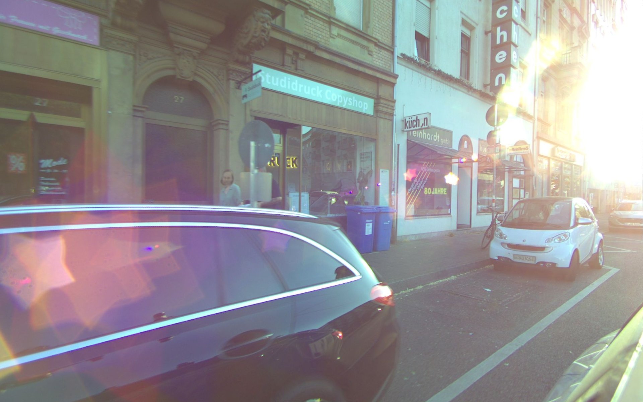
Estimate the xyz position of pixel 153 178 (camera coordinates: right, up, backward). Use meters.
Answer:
(-2.82, 0.31, -5.73)

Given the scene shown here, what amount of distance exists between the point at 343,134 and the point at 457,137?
5.13 metres

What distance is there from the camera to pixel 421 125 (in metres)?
9.22

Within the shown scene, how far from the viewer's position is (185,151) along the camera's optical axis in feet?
19.6

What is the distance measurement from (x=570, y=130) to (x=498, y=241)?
1883 centimetres

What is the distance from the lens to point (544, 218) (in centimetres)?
790

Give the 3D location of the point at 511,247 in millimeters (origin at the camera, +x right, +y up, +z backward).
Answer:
(4304, -1062, -7372)

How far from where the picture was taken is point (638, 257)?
8511 mm

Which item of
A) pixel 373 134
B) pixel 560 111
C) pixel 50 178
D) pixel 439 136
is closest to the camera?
pixel 50 178

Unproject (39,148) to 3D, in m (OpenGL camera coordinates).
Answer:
(-4.32, 0.73, -5.18)

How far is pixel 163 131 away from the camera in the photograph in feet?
19.0

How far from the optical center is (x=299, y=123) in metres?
7.25

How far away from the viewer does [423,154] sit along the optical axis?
11.7 metres

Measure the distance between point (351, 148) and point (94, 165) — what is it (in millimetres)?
7010

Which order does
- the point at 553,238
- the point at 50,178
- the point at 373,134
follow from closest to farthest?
1. the point at 50,178
2. the point at 553,238
3. the point at 373,134

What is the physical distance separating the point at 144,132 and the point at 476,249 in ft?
26.7

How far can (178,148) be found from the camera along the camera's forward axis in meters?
5.94

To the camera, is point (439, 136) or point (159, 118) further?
point (439, 136)

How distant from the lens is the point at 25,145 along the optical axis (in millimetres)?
10041

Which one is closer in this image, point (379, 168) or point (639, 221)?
point (379, 168)

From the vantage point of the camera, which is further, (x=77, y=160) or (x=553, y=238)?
(x=553, y=238)

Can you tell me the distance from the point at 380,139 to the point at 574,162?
65.0 ft

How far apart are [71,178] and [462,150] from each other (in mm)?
10759
